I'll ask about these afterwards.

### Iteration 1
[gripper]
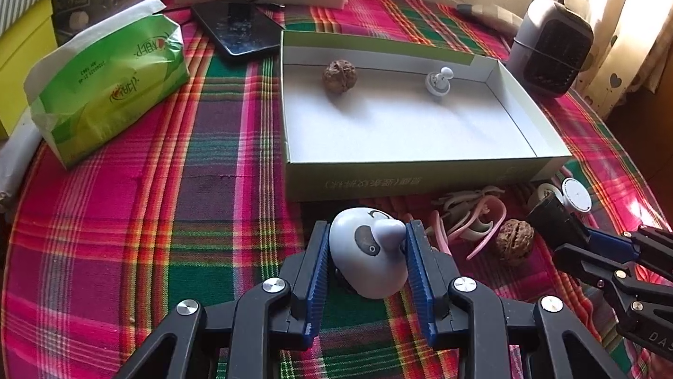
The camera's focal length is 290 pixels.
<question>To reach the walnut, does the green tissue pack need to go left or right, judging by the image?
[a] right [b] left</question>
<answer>[a]</answer>

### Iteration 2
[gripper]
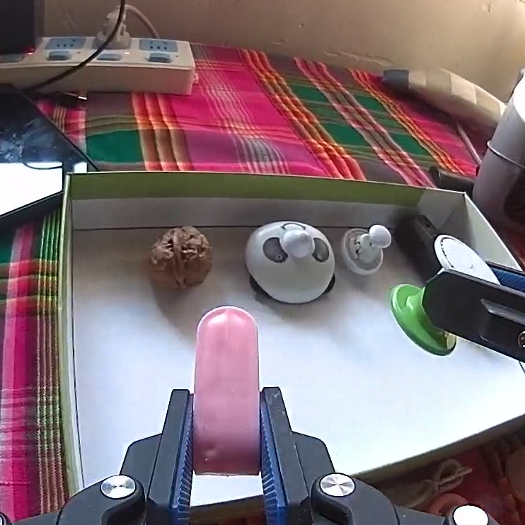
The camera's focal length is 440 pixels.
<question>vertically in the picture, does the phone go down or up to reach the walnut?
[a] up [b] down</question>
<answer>[b]</answer>

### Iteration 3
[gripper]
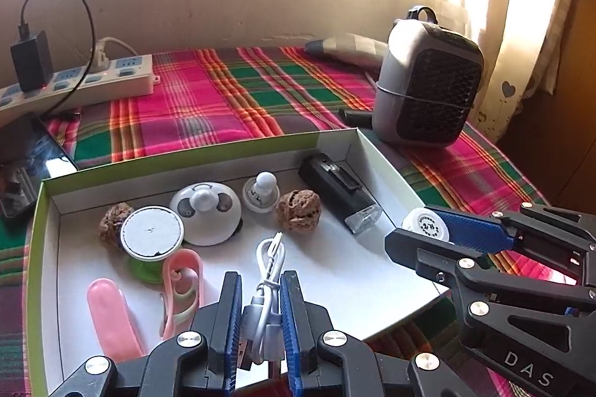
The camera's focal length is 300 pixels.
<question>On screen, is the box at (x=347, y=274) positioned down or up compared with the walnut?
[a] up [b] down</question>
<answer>[b]</answer>
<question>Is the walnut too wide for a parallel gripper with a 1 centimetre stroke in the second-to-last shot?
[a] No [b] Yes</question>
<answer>[b]</answer>
